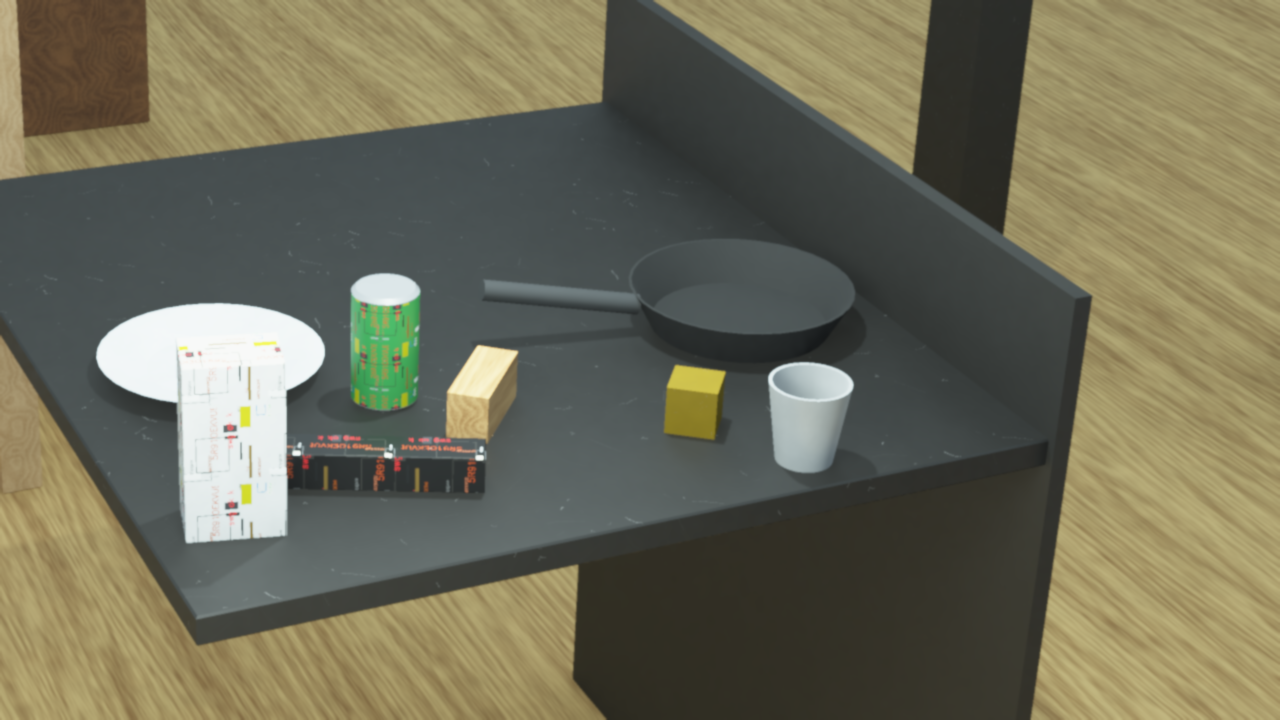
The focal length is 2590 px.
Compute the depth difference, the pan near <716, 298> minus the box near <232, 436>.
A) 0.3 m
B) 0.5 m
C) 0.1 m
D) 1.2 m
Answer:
B
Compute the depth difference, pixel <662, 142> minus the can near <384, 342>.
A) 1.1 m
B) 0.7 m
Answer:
B
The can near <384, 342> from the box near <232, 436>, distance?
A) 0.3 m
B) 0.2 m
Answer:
A
